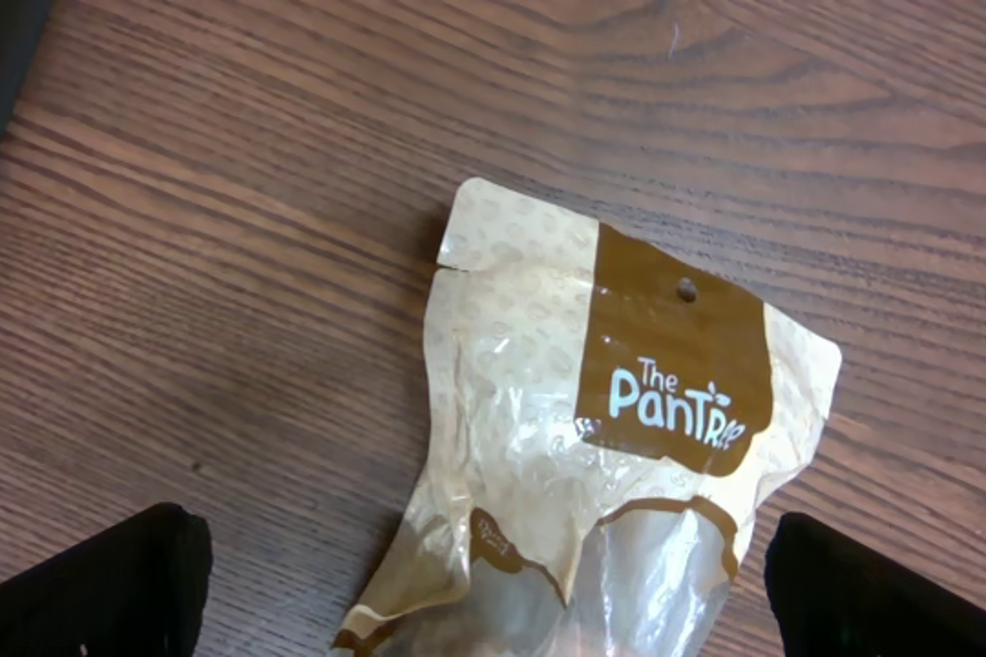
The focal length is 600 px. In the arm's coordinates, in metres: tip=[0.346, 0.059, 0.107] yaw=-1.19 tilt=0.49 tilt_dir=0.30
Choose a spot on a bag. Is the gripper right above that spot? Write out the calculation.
Bag: pixel (629, 457)
Spot straight below the gripper: (467, 462)
Error right in the image ~ 0.042 m
Error up in the image ~ 0.003 m
Image right, in the arm's axes = (cos(yaw), sin(yaw)) = (cos(-1.19), sin(-1.19)) = (0.372, -0.928)
Image up, in the arm's axes = (-sin(yaw), cos(yaw)) = (0.928, 0.372)
Move = error right * image right + error up * image up = 0.042 * (0.372, -0.928) + 0.003 * (0.928, 0.372) = (0.018, -0.038) m
Goal = tip + move = (0.346, 0.059) + (0.018, -0.038) = (0.364, 0.021) m
Length of the move = sqrt(0.018**2 + (-0.038)**2) = 0.042 m
Lined up (within 0.02 m)? 0.042 >= 0.02, so no
